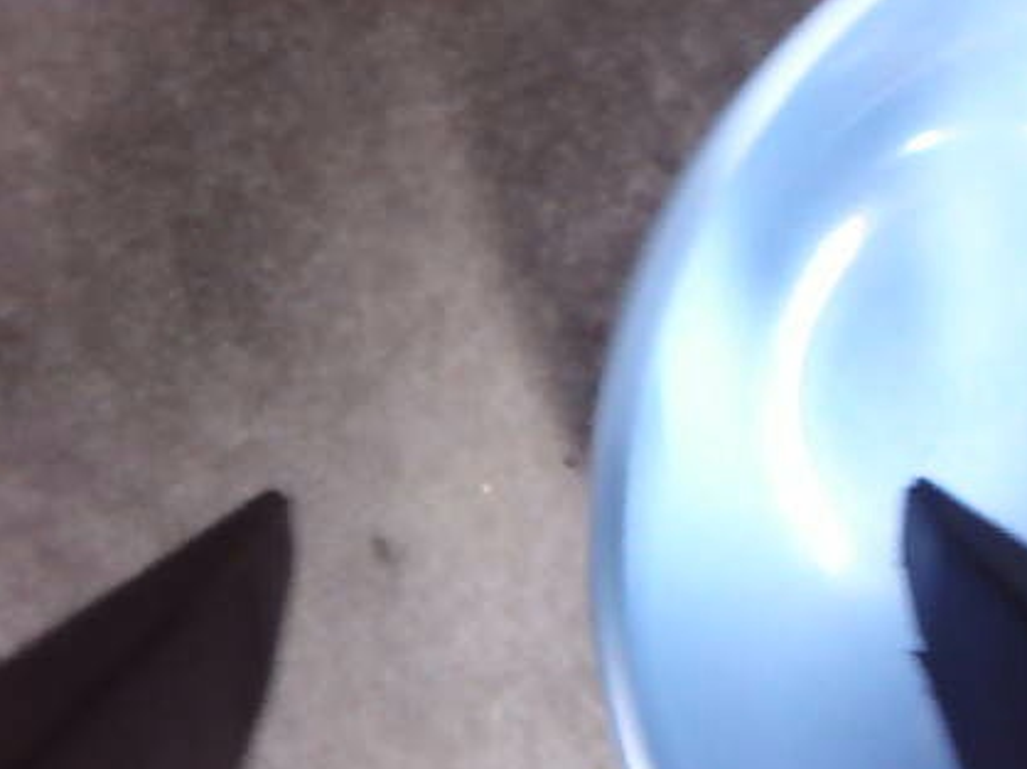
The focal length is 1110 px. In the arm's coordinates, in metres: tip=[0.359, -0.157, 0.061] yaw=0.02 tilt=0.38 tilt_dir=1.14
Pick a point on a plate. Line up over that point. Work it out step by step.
Plate: at (1015, 242)
Going straight down, the gripper lands at: (609, 517)
Error right in the image ≈ 0.063 m
Error up in the image ≈ 0.029 m
Image right, in the arm's axes = (cos(yaw), sin(yaw)) = (cos(0.02), sin(0.02)) = (1.000, 0.020)
Image up, in the arm's axes = (-sin(yaw), cos(yaw)) = (-0.020, 1.000)
Move = error right × image right + error up × image up = 0.063 × (1.000, 0.020) + 0.029 × (-0.020, 1.000) = (0.062, 0.030) m
New position = tip + move = (0.359, -0.157) + (0.062, 0.030) = (0.421, -0.127) m
Length of the move = √(0.062² + 0.030²) = 0.069 m
Lined up to begin with (within 0.02 m)? 0.069 ≥ 0.02, so no
